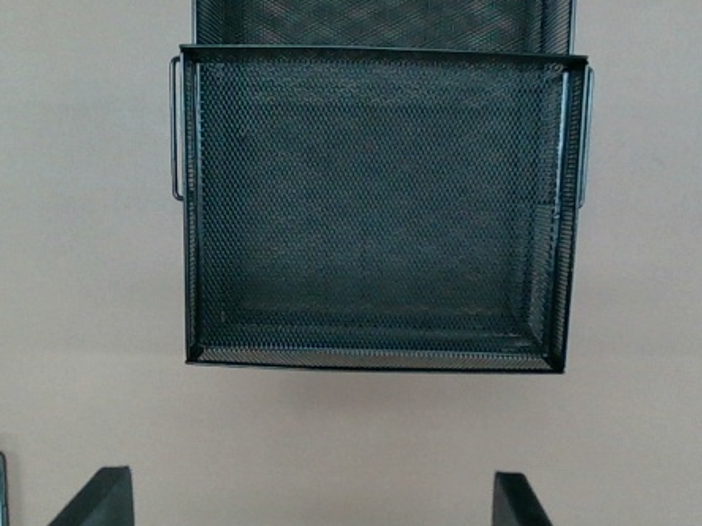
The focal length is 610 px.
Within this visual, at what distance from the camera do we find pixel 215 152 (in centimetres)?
40.5

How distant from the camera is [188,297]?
395mm

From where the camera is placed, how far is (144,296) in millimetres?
547

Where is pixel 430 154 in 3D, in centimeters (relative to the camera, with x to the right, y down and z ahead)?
(6.8, -9.3, 52.3)

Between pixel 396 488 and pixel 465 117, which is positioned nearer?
pixel 465 117

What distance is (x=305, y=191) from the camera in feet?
1.736

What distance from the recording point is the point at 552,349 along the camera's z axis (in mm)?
409

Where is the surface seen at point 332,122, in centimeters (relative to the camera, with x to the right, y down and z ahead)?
(-1.5, -12.0, 52.1)

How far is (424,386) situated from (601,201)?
0.227 meters

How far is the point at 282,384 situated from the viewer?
0.558 metres

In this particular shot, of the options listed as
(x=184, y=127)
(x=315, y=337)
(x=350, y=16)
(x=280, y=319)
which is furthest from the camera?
(x=280, y=319)

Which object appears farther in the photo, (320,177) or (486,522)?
(486,522)

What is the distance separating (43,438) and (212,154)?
13.65 inches

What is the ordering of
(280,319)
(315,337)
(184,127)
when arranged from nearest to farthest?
(184,127), (315,337), (280,319)

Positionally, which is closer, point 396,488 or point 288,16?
point 288,16

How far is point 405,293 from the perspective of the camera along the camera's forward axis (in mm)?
542

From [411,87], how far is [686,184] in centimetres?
25.5

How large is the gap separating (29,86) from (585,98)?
0.447 m

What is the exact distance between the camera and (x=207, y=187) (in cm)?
40.7

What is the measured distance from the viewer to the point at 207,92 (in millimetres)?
396

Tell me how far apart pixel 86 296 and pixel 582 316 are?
44.5 cm

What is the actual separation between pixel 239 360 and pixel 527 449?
1.019 ft

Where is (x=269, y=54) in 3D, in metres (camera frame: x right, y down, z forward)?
(-0.050, -0.127, 0.372)
